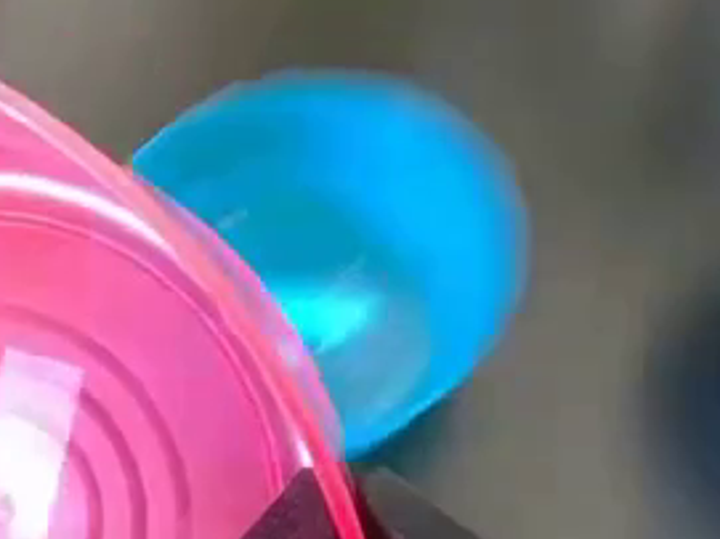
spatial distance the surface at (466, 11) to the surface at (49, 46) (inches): 6.5
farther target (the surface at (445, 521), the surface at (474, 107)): surface at (474, 107)
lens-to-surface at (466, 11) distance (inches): 13.8
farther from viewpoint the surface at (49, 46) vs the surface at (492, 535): surface at (49, 46)
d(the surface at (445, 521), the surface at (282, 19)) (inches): 11.5
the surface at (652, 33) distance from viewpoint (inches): 13.6
